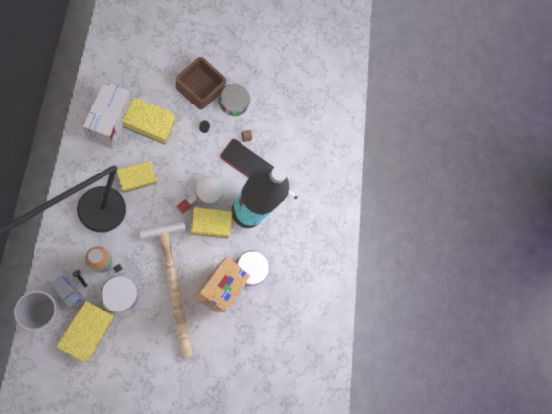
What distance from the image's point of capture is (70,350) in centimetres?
90.7

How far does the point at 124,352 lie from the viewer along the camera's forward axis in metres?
0.958

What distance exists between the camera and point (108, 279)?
3.141ft

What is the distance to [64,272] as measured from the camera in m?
0.965

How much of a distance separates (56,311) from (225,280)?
35.5 cm

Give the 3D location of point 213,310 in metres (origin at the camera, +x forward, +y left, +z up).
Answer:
(1.024, 0.154, -0.252)

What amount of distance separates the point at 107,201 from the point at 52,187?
13.7cm

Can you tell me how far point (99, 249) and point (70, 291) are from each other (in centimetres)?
10.4

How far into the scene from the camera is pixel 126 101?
40.74 inches

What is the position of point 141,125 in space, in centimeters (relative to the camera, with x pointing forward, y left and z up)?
(106.2, 34.0, 20.3)

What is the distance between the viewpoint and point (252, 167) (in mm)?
1145

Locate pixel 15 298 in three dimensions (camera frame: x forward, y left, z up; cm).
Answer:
(145.5, 92.6, -32.4)

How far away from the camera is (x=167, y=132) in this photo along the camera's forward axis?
107.6 centimetres

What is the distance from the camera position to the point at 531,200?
7.051ft

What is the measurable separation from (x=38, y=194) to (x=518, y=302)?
6.812 ft

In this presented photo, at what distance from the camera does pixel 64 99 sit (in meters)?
1.676
